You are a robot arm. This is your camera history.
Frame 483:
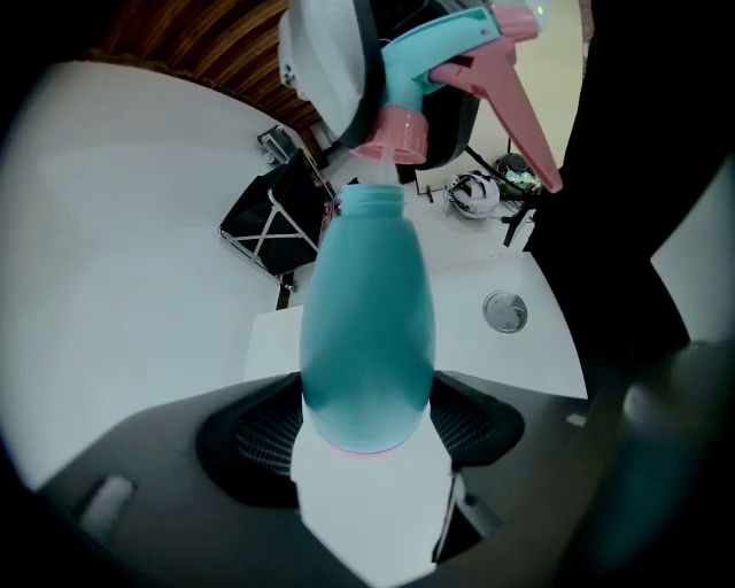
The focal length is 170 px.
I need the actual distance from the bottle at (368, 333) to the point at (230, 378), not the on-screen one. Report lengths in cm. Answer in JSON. {"result_cm": 119.3}
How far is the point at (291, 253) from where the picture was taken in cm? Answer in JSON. {"result_cm": 115.7}
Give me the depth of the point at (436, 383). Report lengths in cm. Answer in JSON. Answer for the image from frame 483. {"result_cm": 7.3}
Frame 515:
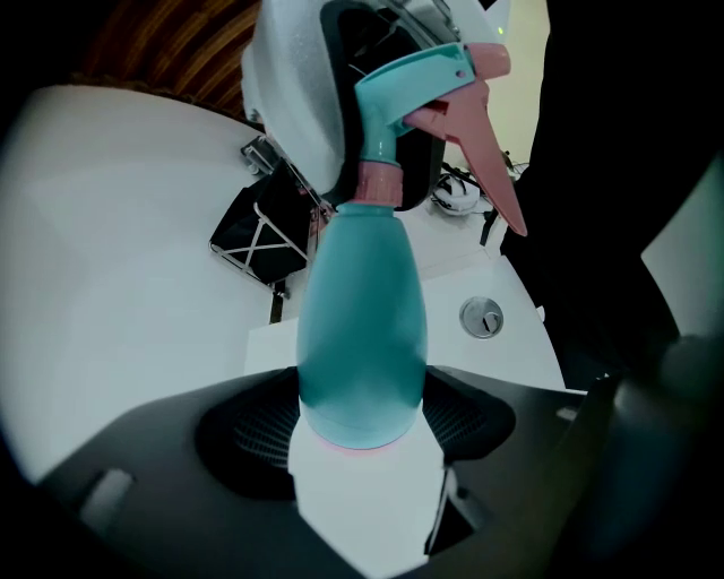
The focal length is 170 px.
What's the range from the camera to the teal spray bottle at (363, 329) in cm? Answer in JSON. {"result_cm": 6.1}
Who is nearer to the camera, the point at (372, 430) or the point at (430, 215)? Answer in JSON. {"result": "point at (372, 430)"}
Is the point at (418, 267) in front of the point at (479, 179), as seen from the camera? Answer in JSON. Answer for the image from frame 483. {"result": true}
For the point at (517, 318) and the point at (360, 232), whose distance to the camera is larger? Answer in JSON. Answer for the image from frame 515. {"result": "point at (517, 318)"}
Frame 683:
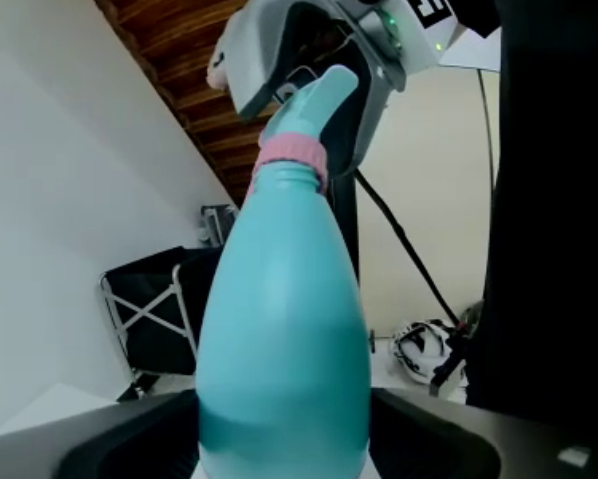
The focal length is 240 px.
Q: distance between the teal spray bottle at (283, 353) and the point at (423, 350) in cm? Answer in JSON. {"result_cm": 130.3}
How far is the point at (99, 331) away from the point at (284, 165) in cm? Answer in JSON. {"result_cm": 141.6}
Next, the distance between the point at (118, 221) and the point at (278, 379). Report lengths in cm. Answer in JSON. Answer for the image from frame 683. {"result_cm": 154.6}
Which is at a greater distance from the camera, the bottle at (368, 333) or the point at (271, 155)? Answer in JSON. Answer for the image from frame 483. {"result": "point at (271, 155)"}
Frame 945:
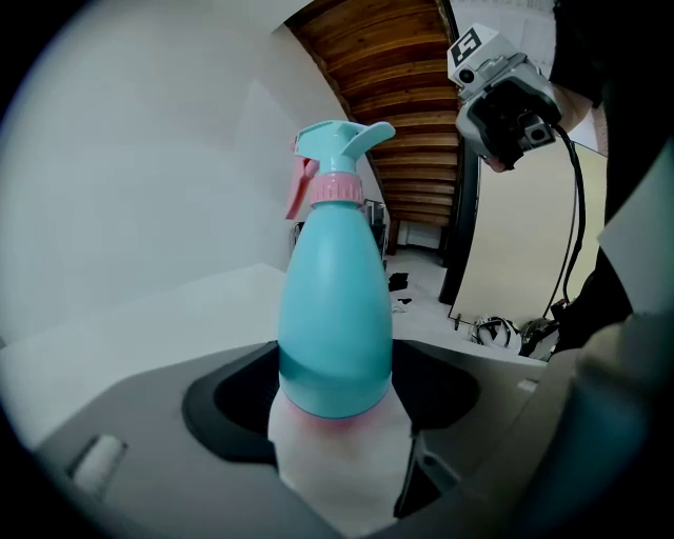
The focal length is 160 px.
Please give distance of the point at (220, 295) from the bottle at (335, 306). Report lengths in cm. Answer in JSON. {"result_cm": 25.0}
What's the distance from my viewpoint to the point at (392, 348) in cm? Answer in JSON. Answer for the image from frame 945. {"result_cm": 7.5}
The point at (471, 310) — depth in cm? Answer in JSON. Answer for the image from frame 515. {"result_cm": 23.5}
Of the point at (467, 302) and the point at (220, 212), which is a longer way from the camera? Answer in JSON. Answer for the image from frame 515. {"result": "point at (220, 212)"}
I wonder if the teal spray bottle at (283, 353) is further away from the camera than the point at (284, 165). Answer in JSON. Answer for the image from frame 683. {"result": false}
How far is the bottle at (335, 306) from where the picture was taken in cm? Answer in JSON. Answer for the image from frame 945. {"result_cm": 6.2}
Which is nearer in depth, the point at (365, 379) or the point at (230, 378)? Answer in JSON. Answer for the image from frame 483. {"result": "point at (365, 379)"}
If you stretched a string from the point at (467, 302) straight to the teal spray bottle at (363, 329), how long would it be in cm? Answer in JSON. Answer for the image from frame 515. {"result_cm": 24.8}
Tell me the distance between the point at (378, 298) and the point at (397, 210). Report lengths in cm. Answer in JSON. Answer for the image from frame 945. {"result_cm": 335.5}
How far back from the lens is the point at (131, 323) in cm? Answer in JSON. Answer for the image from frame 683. {"result_cm": 99.9}
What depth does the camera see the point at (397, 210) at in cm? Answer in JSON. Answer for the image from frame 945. {"result_cm": 298.5}
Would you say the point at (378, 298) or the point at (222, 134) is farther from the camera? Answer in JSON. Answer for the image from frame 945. {"result": "point at (222, 134)"}
